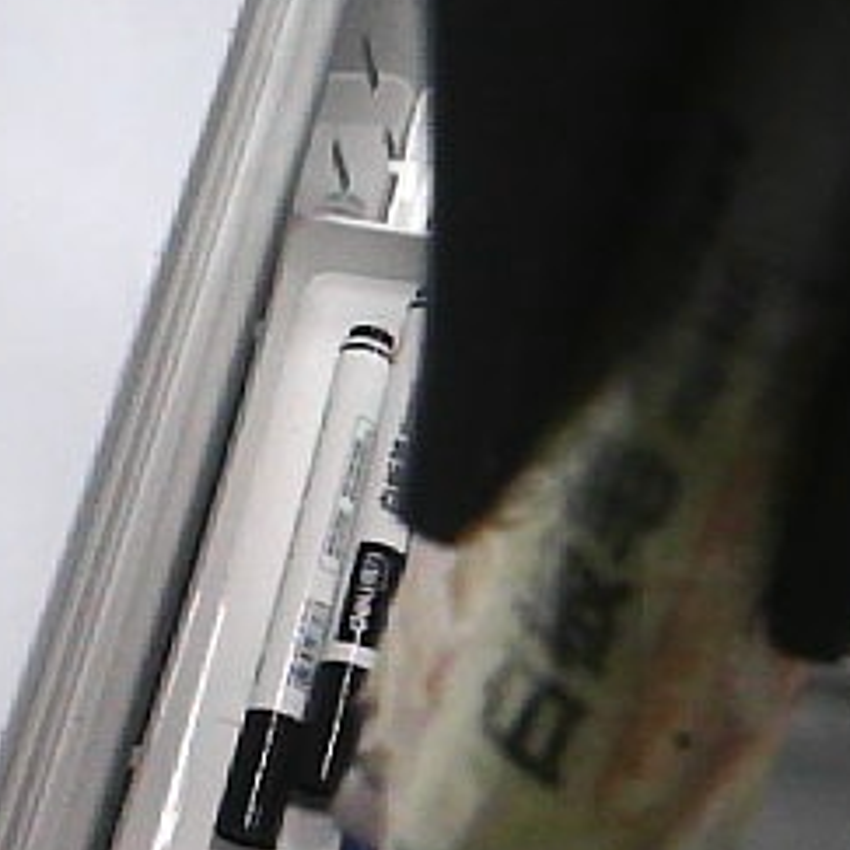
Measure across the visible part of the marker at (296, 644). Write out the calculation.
Physical size ≈ 14.4 cm
Endpoints: (243, 846), (380, 325)
Size in pixels = √((380 - 243)² + (846 - 325)²) = 539 px
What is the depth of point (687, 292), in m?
0.092
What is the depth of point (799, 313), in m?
0.091
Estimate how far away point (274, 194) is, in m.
0.306
